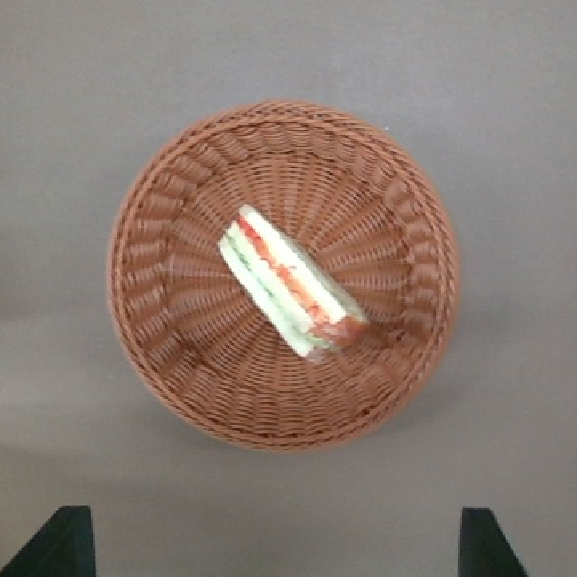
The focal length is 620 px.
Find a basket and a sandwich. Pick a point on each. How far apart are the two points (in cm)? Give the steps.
Basket: at (156, 327), depth ≈ 55.4 cm
Sandwich: at (290, 286), depth ≈ 47.4 cm
Difference across the image ≈ 12.9 cm
Depth difference = 55.4 - 47.4 = 8.0 cm
Distance = √(difference across the image² + depth difference²) = √(12.9² + 8.0²) = 15.2 cm
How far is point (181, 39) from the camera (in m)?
0.535
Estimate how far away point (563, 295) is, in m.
0.574
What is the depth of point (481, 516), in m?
0.138
